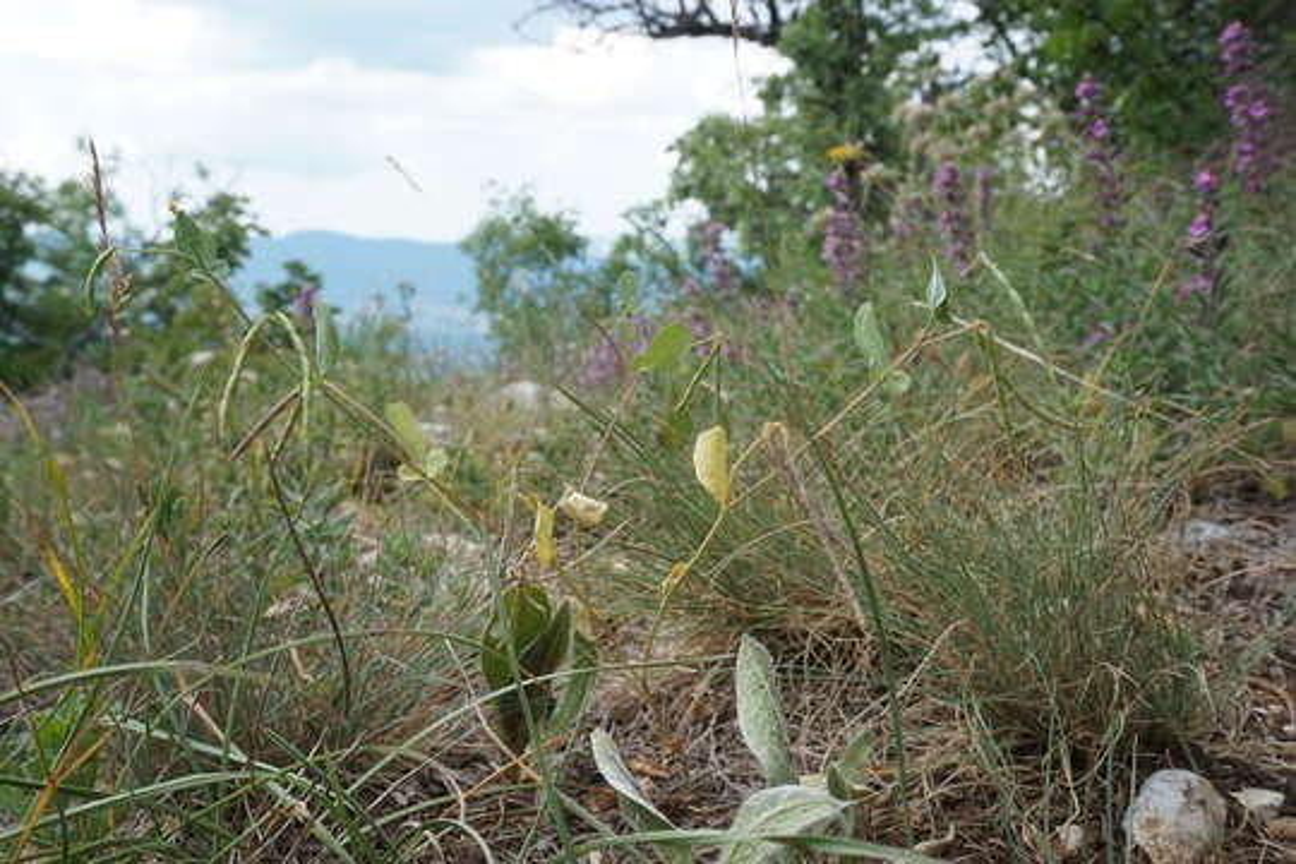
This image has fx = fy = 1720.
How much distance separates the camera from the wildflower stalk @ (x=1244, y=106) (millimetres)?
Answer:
roughly 1585 mm
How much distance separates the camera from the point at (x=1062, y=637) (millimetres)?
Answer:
roughly 884 mm
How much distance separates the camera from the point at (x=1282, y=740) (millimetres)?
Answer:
roughly 935 mm
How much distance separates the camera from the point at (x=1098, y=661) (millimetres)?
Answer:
roughly 886 mm
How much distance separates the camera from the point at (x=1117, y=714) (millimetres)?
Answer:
roughly 873 mm
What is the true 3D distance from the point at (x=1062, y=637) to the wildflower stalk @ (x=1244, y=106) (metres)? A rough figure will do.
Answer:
roughly 0.88 m
